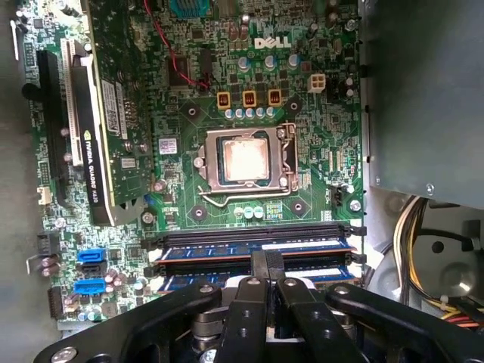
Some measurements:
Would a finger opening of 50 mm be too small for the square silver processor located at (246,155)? No.
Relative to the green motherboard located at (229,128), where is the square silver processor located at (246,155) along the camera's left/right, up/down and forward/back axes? Right: 12 mm, down: 19 mm and forward: 0 mm.
